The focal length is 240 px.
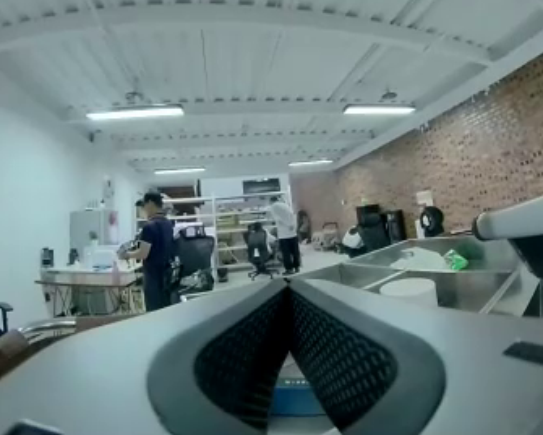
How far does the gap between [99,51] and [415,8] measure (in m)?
3.06

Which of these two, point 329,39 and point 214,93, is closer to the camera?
point 329,39

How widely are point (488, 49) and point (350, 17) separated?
2.35 metres

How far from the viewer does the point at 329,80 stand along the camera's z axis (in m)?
2.79

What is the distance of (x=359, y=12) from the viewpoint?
162.8cm

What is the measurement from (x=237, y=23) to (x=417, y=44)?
6.122 feet

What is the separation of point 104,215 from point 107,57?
2.08 m

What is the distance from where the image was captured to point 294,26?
5.331 feet

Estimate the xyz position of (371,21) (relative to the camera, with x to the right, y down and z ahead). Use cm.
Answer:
(96.1, -184.3, 173.7)

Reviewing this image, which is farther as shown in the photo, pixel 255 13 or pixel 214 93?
pixel 214 93

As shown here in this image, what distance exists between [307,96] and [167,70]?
6.419 feet

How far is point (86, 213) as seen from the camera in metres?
3.00

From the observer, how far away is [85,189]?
3268 mm

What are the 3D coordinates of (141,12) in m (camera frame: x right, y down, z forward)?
(-1.048, -1.489, 1.342)

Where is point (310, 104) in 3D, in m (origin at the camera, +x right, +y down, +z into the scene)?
(0.576, -1.679, 3.357)

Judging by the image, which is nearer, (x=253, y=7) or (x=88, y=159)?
(x=253, y=7)

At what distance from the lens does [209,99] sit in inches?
120.41

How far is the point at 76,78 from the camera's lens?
2.05m

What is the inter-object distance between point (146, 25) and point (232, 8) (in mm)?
693

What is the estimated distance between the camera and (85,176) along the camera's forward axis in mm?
3232

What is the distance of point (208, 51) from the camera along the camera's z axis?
6.682ft
